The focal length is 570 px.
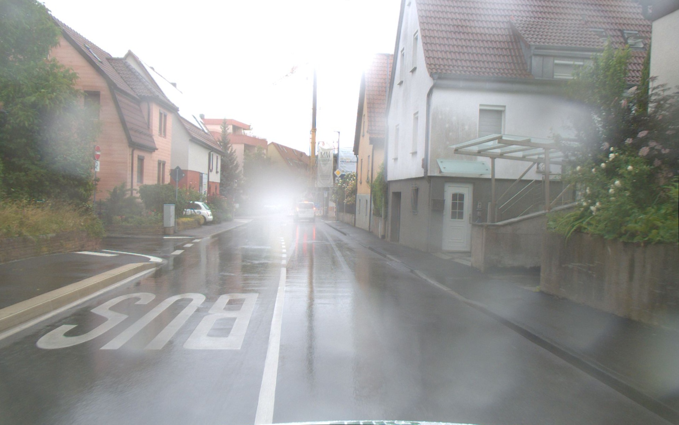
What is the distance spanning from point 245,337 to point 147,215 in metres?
26.1

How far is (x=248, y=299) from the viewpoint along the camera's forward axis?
30.5 feet

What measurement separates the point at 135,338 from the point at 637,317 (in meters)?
6.04

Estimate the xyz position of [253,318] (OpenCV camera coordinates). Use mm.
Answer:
(-1226, 1396, 7649)

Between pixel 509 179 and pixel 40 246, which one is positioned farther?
pixel 509 179

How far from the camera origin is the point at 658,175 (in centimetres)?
851

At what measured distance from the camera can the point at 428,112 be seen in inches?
712

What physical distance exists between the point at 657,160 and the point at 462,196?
10057mm

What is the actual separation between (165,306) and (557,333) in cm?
545

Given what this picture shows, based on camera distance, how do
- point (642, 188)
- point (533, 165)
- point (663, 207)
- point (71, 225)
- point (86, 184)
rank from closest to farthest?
point (663, 207) → point (642, 188) → point (71, 225) → point (86, 184) → point (533, 165)

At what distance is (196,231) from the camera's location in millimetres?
30432

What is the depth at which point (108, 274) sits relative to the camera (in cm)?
1074

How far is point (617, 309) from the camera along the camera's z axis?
296 inches

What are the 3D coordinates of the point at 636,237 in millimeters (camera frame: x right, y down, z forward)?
(3648, 340, 7158)

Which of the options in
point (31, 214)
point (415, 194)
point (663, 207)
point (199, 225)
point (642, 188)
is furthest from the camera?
point (199, 225)

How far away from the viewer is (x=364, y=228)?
34072mm

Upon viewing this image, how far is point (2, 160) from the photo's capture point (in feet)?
48.2

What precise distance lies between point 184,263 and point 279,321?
72.5 feet

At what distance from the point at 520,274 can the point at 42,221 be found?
11160mm

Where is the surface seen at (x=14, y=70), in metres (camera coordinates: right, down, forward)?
(-8.84, -3.52, 15.29)

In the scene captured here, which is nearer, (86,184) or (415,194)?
(86,184)

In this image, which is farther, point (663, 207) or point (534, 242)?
point (534, 242)

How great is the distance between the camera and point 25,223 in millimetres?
12917
